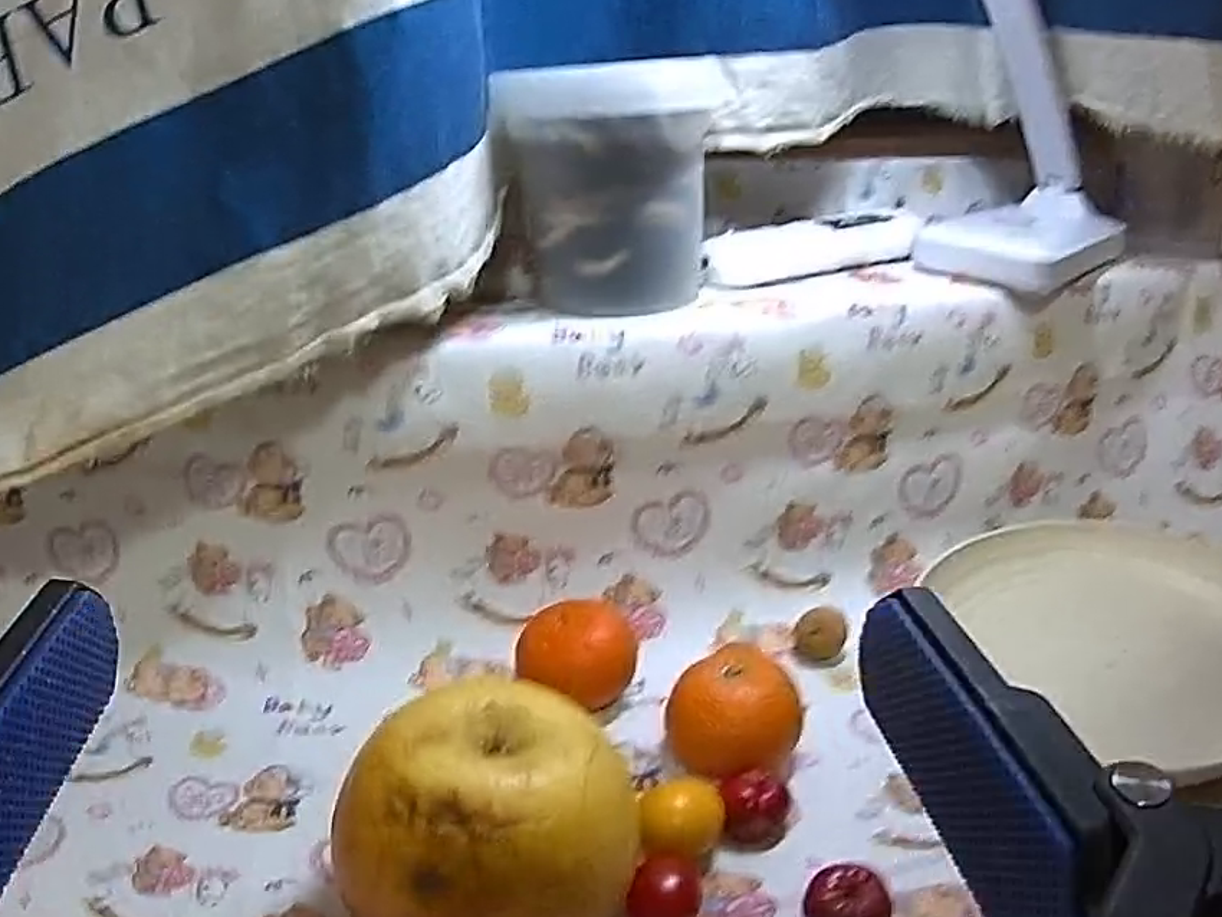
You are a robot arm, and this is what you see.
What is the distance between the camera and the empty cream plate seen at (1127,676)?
It's roughly 27.3 cm from the lens.
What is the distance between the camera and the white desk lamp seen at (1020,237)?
It's roughly 37.3 cm from the lens.
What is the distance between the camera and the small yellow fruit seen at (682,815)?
It's roughly 24.1 cm from the lens.
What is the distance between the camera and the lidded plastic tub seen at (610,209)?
It's roughly 36.3 cm from the lens.
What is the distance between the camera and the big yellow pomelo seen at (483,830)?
It's roughly 19.1 cm from the lens.
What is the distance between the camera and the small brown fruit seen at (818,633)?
It's roughly 34.0 cm from the lens.
